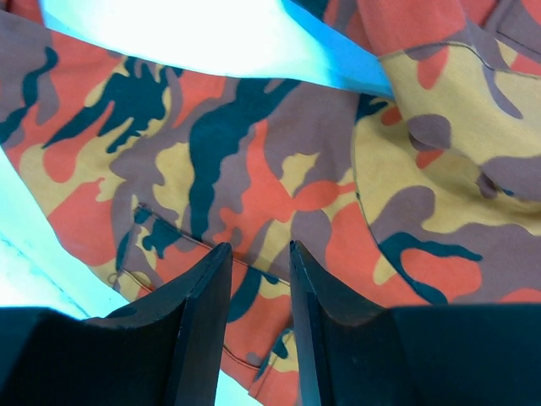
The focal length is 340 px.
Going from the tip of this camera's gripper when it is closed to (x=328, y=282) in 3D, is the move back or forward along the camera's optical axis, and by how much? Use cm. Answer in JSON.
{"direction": "back", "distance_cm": 5.4}

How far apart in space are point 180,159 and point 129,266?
0.361ft

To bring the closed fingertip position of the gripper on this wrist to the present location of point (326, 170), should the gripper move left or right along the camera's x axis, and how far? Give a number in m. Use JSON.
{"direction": "right", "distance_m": 0.046}

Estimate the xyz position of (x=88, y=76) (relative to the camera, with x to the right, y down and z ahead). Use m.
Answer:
(-0.160, -0.112, 0.289)

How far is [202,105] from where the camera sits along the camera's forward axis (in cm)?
27.0

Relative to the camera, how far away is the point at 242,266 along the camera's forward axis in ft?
0.83

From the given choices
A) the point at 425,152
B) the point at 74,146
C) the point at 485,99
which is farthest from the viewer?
the point at 74,146

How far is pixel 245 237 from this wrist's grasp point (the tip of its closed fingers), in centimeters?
11.7

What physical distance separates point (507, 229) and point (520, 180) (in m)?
0.05

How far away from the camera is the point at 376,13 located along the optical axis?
176mm

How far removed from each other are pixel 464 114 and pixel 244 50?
16.9cm

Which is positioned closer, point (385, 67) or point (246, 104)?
point (385, 67)

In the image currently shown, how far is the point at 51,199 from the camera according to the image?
0.882 ft

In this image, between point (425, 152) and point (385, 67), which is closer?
point (385, 67)

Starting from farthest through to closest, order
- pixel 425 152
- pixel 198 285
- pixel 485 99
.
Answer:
pixel 425 152 > pixel 485 99 > pixel 198 285

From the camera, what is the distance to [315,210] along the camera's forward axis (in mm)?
256

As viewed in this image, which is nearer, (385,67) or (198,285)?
(198,285)

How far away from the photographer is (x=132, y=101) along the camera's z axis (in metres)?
0.28

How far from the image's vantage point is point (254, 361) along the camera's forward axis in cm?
26.2

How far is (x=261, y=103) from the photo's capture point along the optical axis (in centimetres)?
25.2

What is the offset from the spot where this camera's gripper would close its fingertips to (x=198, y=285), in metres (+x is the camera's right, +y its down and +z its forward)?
(-0.016, 0.003, -0.055)

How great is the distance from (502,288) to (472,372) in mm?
251

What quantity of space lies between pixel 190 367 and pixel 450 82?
0.18 metres

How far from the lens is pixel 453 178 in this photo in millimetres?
229

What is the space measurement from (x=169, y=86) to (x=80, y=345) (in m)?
0.27

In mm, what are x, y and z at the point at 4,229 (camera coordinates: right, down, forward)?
(-269, 24, 332)

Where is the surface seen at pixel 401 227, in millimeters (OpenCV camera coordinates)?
(94, 16, 241)
